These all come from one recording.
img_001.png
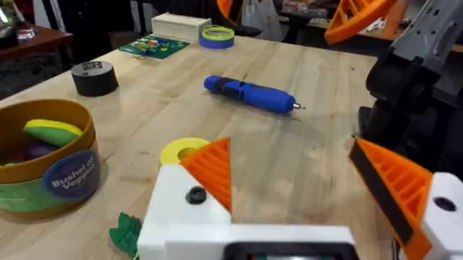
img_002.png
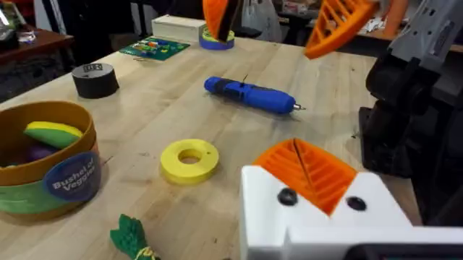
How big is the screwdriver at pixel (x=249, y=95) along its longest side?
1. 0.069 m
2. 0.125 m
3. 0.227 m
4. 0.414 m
3
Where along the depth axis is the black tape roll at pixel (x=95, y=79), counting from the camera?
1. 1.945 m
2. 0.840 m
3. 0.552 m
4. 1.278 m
3
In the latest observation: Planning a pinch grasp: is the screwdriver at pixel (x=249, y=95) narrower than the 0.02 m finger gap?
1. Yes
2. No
2
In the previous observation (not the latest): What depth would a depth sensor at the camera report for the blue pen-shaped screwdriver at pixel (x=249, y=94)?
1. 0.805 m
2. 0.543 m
2
